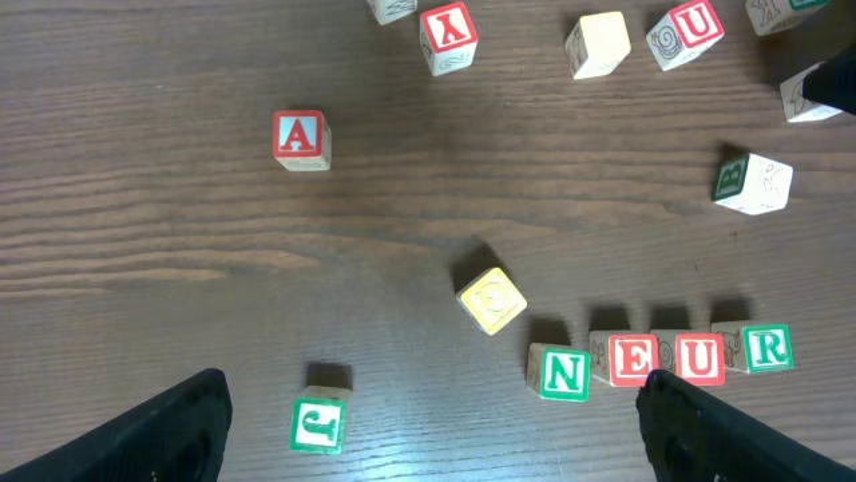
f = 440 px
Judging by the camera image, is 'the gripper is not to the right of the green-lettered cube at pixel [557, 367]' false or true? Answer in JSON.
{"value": "true"}
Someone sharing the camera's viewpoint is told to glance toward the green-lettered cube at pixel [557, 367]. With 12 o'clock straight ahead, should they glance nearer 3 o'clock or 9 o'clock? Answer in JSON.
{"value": "3 o'clock"}
